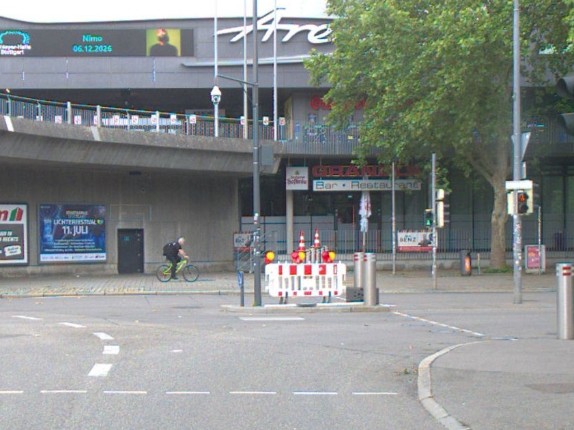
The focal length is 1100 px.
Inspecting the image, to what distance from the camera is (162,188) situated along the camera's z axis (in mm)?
55316

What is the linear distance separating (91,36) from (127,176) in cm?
1295

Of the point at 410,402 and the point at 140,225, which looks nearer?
the point at 410,402

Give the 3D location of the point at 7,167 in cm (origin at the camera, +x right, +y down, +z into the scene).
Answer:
(-1274, -205, 4960)

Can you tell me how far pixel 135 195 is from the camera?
54118 mm

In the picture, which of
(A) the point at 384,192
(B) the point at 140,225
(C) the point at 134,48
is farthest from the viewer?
(C) the point at 134,48

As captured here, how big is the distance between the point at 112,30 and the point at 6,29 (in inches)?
240

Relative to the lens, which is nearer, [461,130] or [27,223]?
[461,130]

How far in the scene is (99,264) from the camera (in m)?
52.7

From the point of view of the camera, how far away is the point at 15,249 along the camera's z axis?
49.6 m

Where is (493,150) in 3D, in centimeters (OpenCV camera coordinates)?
(1023, -304, 5584)

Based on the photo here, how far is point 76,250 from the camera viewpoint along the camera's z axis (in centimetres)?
5168

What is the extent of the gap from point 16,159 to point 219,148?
399 inches

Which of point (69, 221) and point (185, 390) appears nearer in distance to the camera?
point (185, 390)

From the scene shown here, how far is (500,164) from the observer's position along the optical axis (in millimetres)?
49247

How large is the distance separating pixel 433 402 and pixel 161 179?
4439cm

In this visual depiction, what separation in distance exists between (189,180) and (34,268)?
9.89 meters

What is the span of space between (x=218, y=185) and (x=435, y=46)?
1755 cm

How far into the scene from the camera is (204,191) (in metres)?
57.0

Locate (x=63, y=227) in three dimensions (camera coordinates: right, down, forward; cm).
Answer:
(-1050, 58, 5129)

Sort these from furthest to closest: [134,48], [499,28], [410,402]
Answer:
1. [134,48]
2. [499,28]
3. [410,402]

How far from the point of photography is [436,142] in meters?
49.1

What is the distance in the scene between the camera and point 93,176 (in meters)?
52.6
